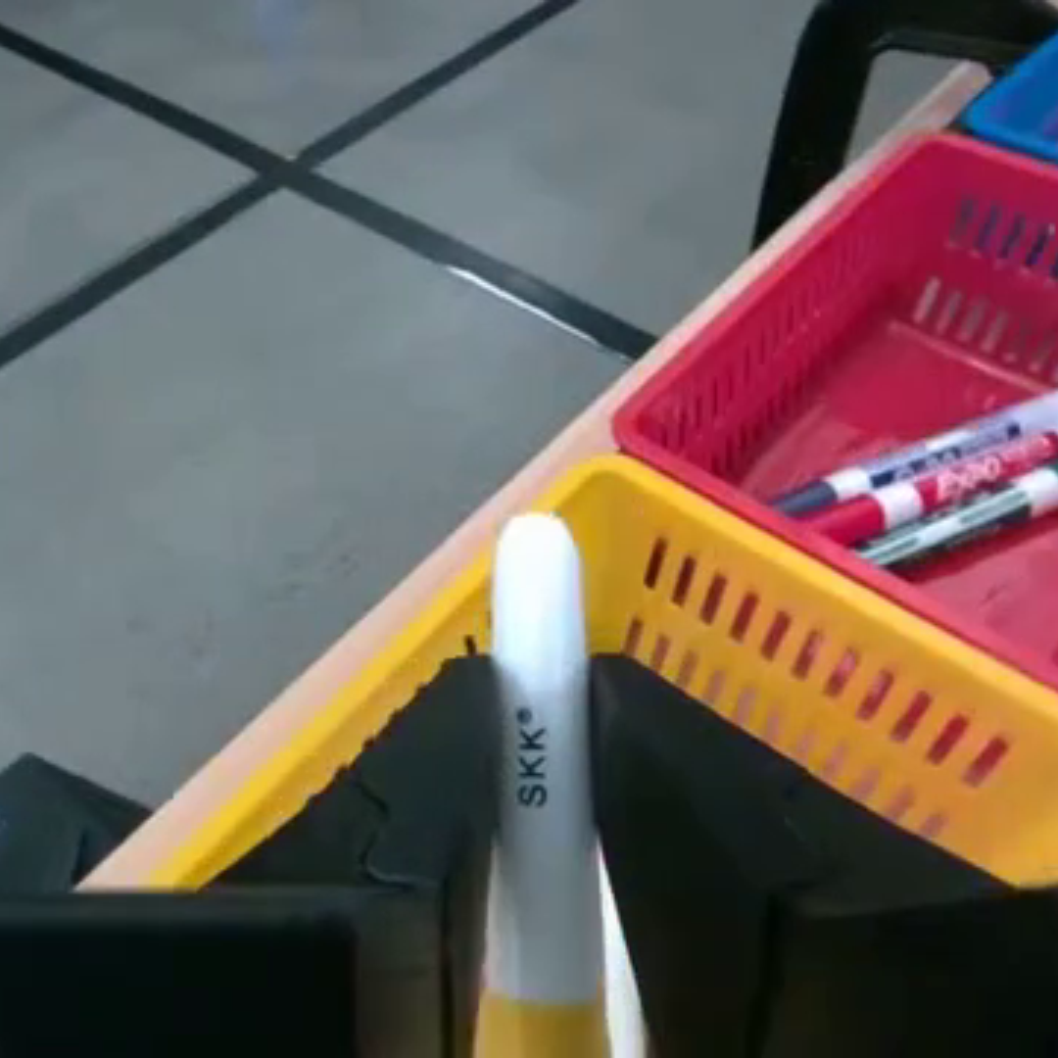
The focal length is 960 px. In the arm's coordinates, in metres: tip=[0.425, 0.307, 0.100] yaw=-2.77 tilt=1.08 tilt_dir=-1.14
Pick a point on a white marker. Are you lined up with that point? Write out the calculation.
White marker: at (536, 662)
Going straight down, the gripper lands at: (549, 703)
Gap right in the image ~ 0.000 m
Gap up in the image ~ -0.001 m
Image right, in the arm's axes = (cos(yaw), sin(yaw)) = (cos(-2.77), sin(-2.77)) = (-0.932, -0.363)
Image up, in the arm's axes = (-sin(yaw), cos(yaw)) = (0.363, -0.932)
Move = gap right * image right + gap up * image up = 0.000 * (-0.932, -0.363) + (-0.001) * (0.363, -0.932) = (0.000, 0.001) m
Goal = tip + move = (0.425, 0.307) + (0.000, 0.001) = (0.425, 0.308) m
Distance to move = sqrt(0.000**2 + 0.001**2) = 0.001 m
Lined up (within 0.02 m)? 0.001 < 0.02, so yes
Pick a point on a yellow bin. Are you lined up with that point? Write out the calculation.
Yellow bin: at (853, 692)
Going straight down, the gripper lands at: (549, 703)
Gap right in the image ~ 0.057 m
Gap up in the image ~ 0.040 m
Image right, in the arm's axes = (cos(yaw), sin(yaw)) = (cos(-2.77), sin(-2.77)) = (-0.932, -0.363)
Image up, in the arm's axes = (-sin(yaw), cos(yaw)) = (0.363, -0.932)
Move = gap right * image right + gap up * image up = 0.057 * (-0.932, -0.363) + 0.040 * (0.363, -0.932) = (-0.039, -0.058) m
Goal = tip + move = (0.425, 0.307) + (-0.039, -0.058) = (0.386, 0.249) m
Distance to move = sqrt((-0.039)**2 + (-0.058)**2) = 0.070 m
Lined up (within 0.02 m)? 0.070 >= 0.02, so no
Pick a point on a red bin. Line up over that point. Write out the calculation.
Red bin: at (1018, 580)
Going straight down, the gripper lands at: (549, 703)
Gap right in the image ~ 0.118 m
Gap up in the image ~ 0.091 m
Image right, in the arm's axes = (cos(yaw), sin(yaw)) = (cos(-2.77), sin(-2.77)) = (-0.932, -0.363)
Image up, in the arm's axes = (-sin(yaw), cos(yaw)) = (0.363, -0.932)
Move = gap right * image right + gap up * image up = 0.118 * (-0.932, -0.363) + 0.091 * (0.363, -0.932) = (-0.077, -0.128) m
Goal = tip + move = (0.425, 0.307) + (-0.077, -0.128) = (0.348, 0.179) m
Distance to move = sqrt((-0.077)**2 + (-0.128)**2) = 0.149 m
Lined up before the move (within 0.02 m)? 0.149 >= 0.02, so no
